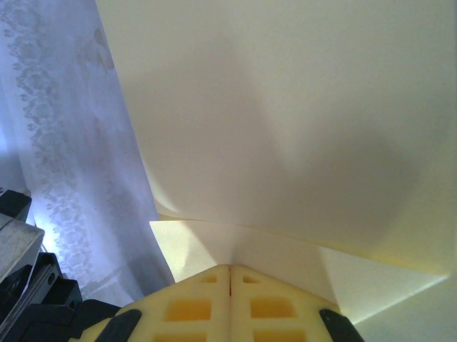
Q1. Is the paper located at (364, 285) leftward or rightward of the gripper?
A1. right

